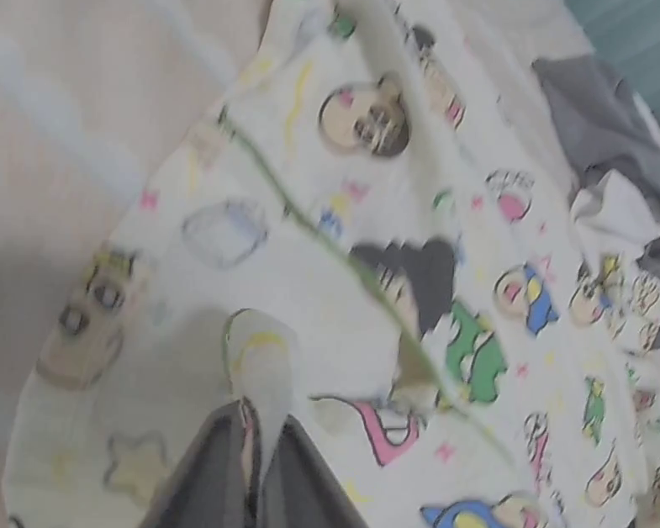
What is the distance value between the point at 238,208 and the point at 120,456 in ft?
0.287

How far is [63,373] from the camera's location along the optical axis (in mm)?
102

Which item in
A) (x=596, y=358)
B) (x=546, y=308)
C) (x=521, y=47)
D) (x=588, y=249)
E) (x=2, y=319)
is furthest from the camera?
(x=521, y=47)

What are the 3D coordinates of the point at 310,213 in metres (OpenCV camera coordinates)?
(-0.007, -0.019, 0.171)

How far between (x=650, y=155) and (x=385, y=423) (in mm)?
440

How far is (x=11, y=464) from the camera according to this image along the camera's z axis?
8.8cm

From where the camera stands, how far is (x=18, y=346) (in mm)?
96

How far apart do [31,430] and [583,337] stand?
31.4 centimetres

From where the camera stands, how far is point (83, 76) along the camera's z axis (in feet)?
0.405

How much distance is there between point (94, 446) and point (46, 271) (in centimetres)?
4.9

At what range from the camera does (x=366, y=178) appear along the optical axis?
18.7 cm

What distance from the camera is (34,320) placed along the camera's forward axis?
10.0 centimetres

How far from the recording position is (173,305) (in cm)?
12.5

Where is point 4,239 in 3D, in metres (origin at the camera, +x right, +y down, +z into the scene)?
(-0.087, -0.004, 0.098)

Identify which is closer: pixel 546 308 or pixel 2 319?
pixel 2 319

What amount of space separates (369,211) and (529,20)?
565 mm

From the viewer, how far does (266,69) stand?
17.8 centimetres

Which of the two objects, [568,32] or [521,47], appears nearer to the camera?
[521,47]

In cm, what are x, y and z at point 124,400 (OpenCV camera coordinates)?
(-5.5, 3.9, 11.0)

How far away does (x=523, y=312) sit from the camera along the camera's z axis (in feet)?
0.786

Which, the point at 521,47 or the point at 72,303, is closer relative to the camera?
the point at 72,303

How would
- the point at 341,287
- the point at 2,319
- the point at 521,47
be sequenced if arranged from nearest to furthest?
the point at 2,319, the point at 341,287, the point at 521,47

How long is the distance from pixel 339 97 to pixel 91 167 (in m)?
0.115
